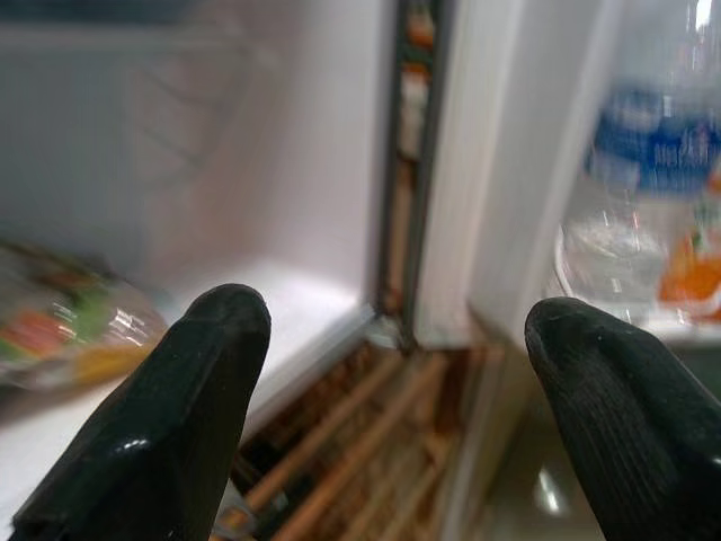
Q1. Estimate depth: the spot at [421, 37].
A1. 0.268 meters.

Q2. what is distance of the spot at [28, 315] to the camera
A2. 0.228 meters.

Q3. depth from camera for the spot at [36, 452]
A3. 0.219 meters.

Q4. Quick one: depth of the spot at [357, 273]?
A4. 0.357 meters.

